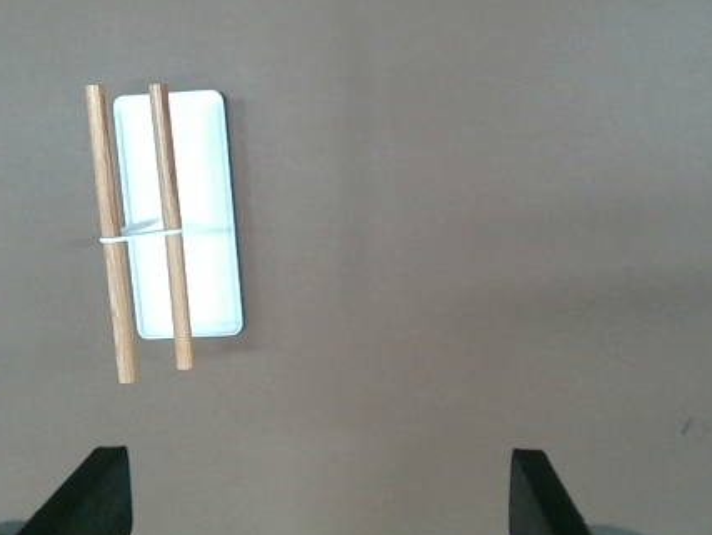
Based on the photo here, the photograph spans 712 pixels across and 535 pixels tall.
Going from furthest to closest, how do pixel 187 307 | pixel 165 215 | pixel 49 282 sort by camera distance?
pixel 49 282, pixel 187 307, pixel 165 215

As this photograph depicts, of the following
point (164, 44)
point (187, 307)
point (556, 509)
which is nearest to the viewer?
point (556, 509)

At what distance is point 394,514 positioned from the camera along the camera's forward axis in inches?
26.99

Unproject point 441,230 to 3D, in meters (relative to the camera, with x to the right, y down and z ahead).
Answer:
(0.083, -0.036, 0.634)

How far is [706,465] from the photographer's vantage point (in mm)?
668

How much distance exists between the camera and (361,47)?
60.7 centimetres

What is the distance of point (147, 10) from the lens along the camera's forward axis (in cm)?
60.6

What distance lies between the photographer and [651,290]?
25.15 inches

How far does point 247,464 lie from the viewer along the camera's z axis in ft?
2.233

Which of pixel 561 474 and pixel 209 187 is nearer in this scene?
pixel 209 187

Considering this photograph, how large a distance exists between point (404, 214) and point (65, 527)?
1.745 feet

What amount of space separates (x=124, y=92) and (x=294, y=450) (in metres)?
0.398

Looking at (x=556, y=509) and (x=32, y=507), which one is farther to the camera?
(x=32, y=507)

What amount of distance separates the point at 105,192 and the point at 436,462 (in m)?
0.417

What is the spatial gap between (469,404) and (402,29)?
0.377 metres

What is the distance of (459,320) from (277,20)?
1.118 ft

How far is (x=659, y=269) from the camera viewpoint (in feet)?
2.083

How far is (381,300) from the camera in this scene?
2.125 feet

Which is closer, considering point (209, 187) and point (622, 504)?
point (209, 187)

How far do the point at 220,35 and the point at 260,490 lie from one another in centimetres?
46.3

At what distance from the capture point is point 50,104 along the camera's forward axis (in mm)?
624

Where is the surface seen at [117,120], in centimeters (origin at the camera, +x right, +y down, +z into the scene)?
(-23.0, -14.2, 61.9)

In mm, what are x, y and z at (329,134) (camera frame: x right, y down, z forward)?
(-26, -129, 622)
